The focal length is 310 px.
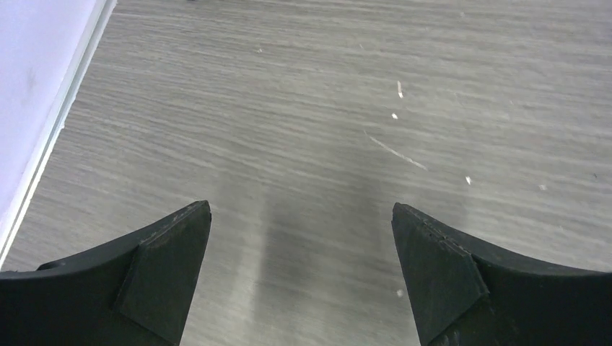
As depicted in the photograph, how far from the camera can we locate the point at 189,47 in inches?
9.28

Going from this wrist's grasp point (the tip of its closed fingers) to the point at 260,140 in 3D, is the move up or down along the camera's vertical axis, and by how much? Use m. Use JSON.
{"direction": "up", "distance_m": 0.040}

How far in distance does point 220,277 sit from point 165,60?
0.548 feet

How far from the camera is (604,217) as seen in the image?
0.510 ft

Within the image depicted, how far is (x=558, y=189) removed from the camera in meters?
0.16

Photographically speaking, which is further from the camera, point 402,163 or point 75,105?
point 75,105

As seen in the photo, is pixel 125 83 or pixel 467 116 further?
pixel 125 83

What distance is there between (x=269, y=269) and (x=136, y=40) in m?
0.21

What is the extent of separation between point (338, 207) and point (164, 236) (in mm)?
104

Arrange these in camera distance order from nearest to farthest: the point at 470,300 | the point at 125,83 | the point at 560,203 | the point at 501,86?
1. the point at 470,300
2. the point at 560,203
3. the point at 501,86
4. the point at 125,83

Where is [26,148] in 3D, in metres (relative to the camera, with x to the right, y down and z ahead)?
(-0.224, -0.021, 0.247)

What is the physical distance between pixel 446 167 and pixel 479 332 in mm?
115

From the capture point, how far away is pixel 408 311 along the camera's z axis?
0.16m

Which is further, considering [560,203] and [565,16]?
[565,16]

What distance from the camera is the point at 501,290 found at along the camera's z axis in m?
0.07

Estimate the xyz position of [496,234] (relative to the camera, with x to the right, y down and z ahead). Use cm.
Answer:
(10.1, 3.2, 16.4)

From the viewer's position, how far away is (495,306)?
71 mm

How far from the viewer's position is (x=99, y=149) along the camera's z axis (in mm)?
231

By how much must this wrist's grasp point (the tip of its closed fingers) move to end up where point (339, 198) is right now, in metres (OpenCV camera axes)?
(0.023, -0.004, 0.036)

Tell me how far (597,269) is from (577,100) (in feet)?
0.29

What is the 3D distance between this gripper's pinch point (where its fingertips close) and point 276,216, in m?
0.04

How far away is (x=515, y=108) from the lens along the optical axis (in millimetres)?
177

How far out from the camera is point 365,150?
7.44 inches

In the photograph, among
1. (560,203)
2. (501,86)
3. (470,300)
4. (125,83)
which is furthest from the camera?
(125,83)

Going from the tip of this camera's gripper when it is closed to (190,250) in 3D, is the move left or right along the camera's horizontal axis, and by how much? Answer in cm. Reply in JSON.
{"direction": "left", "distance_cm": 4.3}

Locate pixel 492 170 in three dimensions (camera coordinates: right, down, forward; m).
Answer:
(0.103, -0.002, 0.171)

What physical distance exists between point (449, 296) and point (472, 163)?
105 mm
